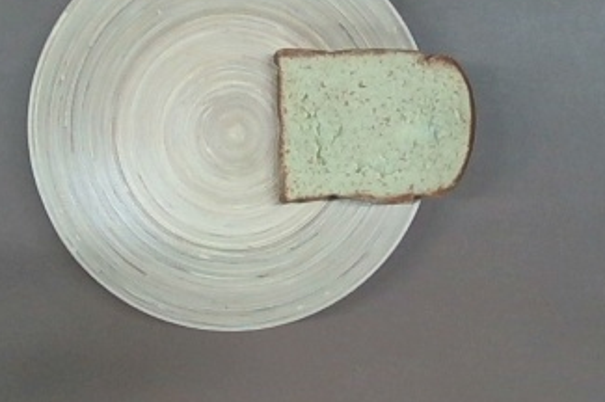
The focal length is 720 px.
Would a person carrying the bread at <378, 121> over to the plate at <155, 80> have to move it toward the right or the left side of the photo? Left
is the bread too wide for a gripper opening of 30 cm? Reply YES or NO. NO
